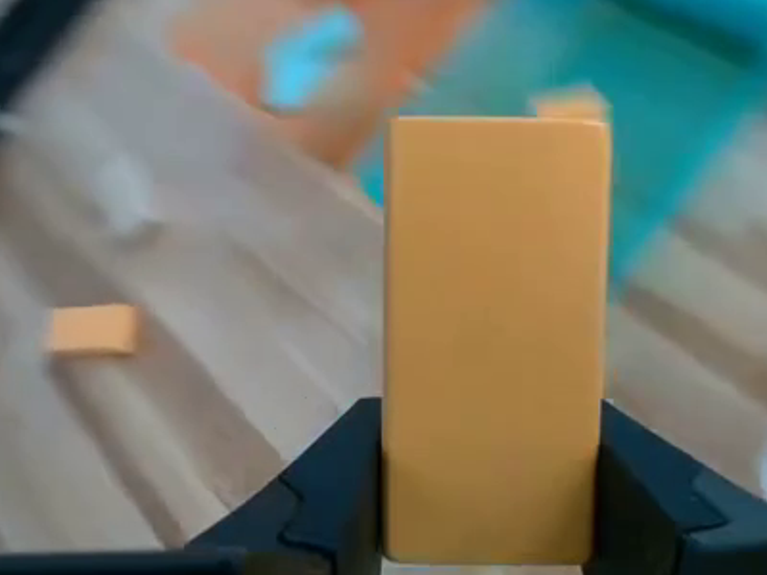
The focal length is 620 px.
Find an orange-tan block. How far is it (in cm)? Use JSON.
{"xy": [495, 334], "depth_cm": 8.3}
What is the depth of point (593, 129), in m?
0.08
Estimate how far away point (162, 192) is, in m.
0.44
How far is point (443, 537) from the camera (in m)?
0.09
